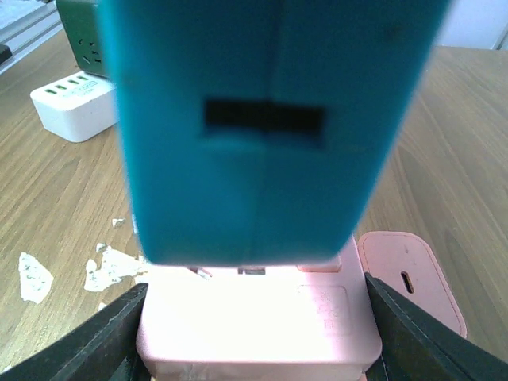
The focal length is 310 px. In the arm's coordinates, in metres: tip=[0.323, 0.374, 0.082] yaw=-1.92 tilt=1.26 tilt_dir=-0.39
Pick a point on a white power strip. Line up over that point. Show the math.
White power strip: pixel (75, 106)
Where the gripper would land: (256, 298)
Gap right in the picture ≈ -0.137 m
Gap up in the picture ≈ 0.174 m
Picture right, in the arm's axes = (cos(yaw), sin(yaw)) = (cos(-1.92), sin(-1.92)) = (-0.342, -0.940)
Picture up, in the arm's axes = (-sin(yaw), cos(yaw)) = (0.940, -0.342)
Move = gap right × picture right + gap up × picture up = -0.137 × (-0.342, -0.940) + 0.174 × (0.940, -0.342) = (0.210, 0.069) m
New position = tip + move = (0.323, 0.374) + (0.210, 0.069) = (0.533, 0.443) m
Distance to move = √(0.210² + 0.069²) = 0.221 m
Lined up to begin with (within 0.02 m)? 0.221 ≥ 0.02, so no
